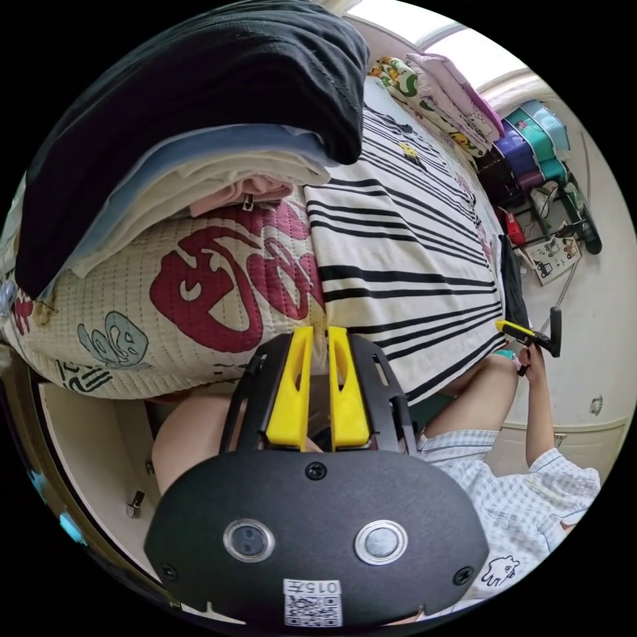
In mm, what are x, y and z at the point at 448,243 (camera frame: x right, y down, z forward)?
(269, -169, 311)

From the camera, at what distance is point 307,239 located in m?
0.193

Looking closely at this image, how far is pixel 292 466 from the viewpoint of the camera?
0.152ft

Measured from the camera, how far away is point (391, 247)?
23.3 cm

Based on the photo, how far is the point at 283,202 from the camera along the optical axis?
193 mm

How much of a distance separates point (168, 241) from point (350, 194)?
0.232 meters

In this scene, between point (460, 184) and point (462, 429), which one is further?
point (460, 184)

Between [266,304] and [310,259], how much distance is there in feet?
0.220

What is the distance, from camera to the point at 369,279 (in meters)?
0.212

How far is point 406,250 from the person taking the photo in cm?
24.1

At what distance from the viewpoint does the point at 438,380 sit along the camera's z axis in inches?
9.72

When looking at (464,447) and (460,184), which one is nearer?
(464,447)

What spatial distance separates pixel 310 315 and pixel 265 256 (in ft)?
0.248

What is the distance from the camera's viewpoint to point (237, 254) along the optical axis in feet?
0.523

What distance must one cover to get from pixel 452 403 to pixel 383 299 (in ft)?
1.708

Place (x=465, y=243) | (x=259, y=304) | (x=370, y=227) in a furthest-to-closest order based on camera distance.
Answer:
1. (x=465, y=243)
2. (x=370, y=227)
3. (x=259, y=304)

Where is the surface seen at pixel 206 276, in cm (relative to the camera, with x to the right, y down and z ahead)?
(-9.8, -4.1, 14.0)

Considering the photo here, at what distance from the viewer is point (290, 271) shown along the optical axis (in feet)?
0.587

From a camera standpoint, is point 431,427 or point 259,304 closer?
point 259,304

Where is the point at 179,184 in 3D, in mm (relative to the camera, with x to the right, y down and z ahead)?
(-74, -73, 64)

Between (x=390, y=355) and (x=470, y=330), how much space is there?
0.242 metres

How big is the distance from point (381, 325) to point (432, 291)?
0.124 m

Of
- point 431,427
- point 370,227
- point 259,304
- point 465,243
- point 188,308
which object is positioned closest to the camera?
point 188,308
